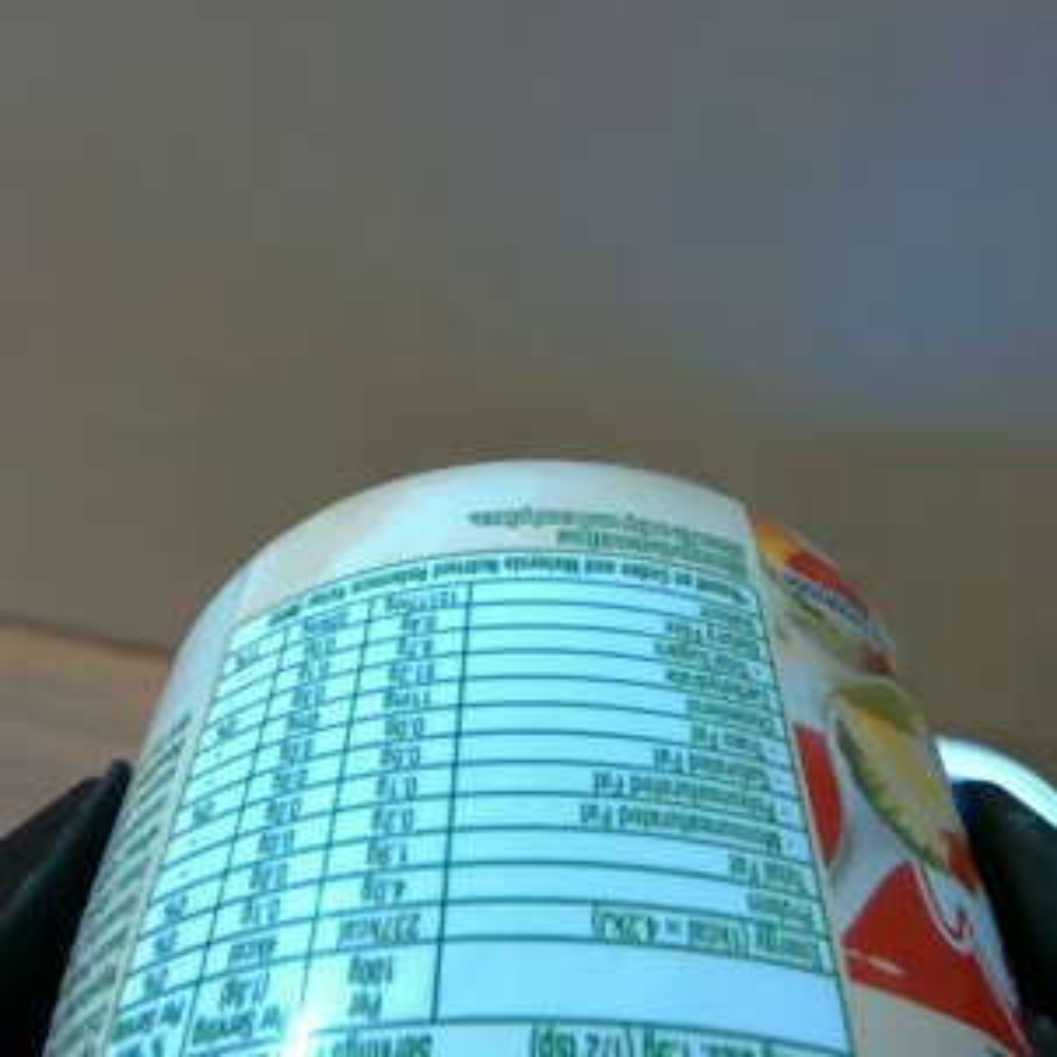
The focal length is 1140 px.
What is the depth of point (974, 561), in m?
0.225
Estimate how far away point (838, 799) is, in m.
0.070
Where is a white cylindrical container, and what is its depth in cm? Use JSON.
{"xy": [540, 817], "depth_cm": 6.4}
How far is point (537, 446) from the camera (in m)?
0.250
